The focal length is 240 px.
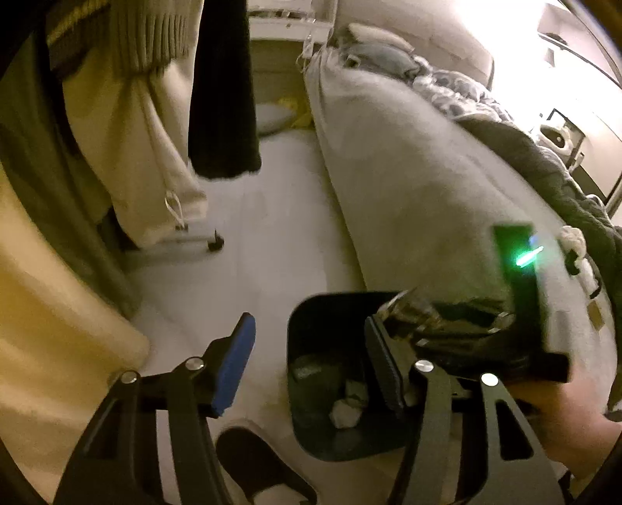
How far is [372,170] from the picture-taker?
0.526 meters

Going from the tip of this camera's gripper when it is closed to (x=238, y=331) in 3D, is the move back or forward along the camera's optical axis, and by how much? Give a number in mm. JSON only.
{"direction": "back", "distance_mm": 32}

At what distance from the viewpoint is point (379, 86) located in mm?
600

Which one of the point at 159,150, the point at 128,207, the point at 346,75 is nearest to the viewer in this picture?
the point at 159,150

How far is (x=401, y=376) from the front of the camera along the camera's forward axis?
72mm

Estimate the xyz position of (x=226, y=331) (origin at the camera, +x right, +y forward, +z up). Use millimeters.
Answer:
(-199, 535, -179)

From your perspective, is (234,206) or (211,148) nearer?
(211,148)

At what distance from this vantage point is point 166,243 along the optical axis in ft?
2.128

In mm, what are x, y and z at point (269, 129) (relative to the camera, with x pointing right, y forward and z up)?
(-201, 1081, 649)

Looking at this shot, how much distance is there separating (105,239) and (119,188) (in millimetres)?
192

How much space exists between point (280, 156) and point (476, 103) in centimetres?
116.8

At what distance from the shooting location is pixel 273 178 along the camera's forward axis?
2.932 feet

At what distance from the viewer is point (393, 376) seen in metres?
0.074

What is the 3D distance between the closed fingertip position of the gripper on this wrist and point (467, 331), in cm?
12.1

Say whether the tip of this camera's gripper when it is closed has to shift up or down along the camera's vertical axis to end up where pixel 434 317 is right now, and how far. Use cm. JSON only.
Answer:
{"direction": "down", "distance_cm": 2.6}

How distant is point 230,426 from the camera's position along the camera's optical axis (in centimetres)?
40.4

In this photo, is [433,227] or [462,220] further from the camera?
[433,227]

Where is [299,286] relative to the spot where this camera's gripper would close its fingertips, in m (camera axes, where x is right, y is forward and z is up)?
(-0.026, 0.504, -0.043)

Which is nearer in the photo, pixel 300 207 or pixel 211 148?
pixel 211 148

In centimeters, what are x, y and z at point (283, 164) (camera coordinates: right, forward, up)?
(-10.9, 96.3, 39.5)

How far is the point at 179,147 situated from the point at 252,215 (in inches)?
18.91

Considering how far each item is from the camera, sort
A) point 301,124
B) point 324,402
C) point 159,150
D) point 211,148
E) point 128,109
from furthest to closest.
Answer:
1. point 301,124
2. point 324,402
3. point 211,148
4. point 159,150
5. point 128,109

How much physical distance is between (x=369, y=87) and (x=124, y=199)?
2.438ft

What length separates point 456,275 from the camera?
0.283 meters

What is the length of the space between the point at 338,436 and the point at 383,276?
1.152 feet

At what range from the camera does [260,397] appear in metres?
0.456

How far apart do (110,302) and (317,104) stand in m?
1.109
